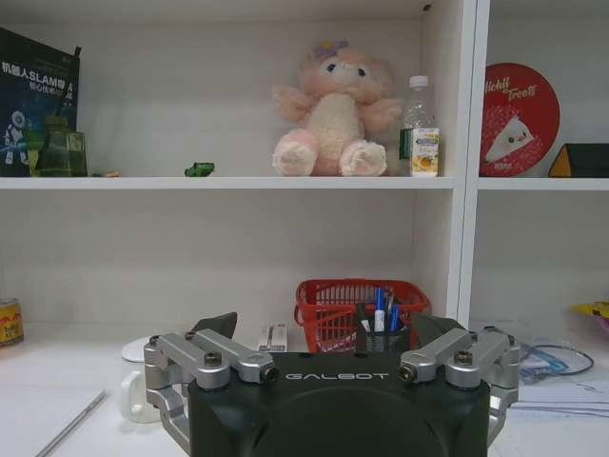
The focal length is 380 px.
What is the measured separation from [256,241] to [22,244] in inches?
22.12

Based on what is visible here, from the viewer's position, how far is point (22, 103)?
27.68 inches

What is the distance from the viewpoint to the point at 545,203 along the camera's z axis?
829 mm

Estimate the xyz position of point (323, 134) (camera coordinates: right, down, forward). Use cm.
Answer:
(3.0, -17.9, 67.8)

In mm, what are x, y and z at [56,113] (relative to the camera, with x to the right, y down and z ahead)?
(-519, -249, 771)

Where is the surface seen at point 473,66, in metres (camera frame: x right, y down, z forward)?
(0.254, -0.254, 0.565)

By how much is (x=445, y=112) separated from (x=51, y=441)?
2.470ft

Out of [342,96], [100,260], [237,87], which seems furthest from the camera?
[100,260]

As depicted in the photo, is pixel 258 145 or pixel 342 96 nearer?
pixel 342 96

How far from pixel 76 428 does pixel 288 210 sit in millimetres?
542

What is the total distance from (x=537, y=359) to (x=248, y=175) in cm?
66.8

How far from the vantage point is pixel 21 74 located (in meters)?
0.696

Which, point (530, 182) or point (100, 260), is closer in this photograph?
point (530, 182)

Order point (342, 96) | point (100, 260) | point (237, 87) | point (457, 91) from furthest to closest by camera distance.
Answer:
1. point (100, 260)
2. point (237, 87)
3. point (342, 96)
4. point (457, 91)

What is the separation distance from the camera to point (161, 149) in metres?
0.839

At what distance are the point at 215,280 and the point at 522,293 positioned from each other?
71.6cm

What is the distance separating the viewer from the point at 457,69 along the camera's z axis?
57.8 centimetres

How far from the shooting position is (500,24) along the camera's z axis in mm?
771

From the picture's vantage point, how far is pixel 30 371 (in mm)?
677

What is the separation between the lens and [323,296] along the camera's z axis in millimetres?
856

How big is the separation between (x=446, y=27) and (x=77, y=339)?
955mm

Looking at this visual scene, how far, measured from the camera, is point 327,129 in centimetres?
68.0

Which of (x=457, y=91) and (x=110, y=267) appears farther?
(x=110, y=267)
